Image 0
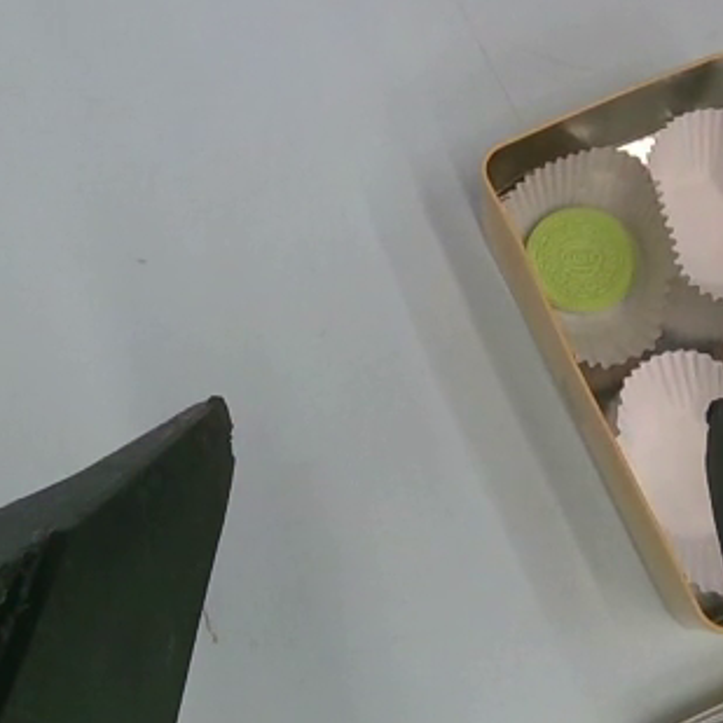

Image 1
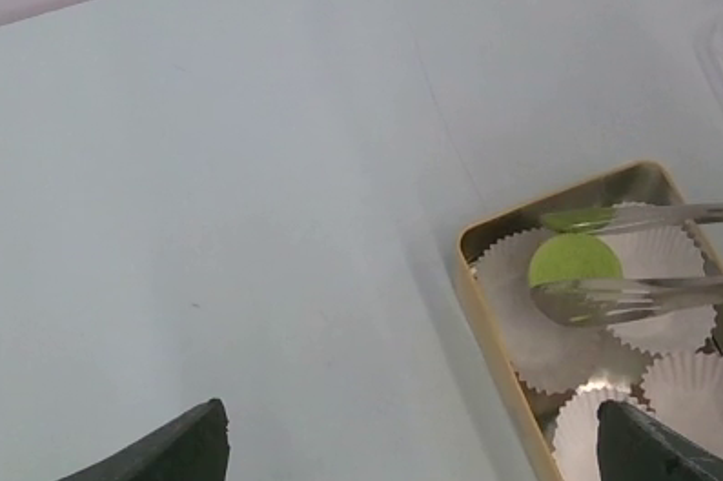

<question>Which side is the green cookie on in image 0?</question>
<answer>Right.</answer>
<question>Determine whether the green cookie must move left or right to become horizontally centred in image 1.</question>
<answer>Left.</answer>
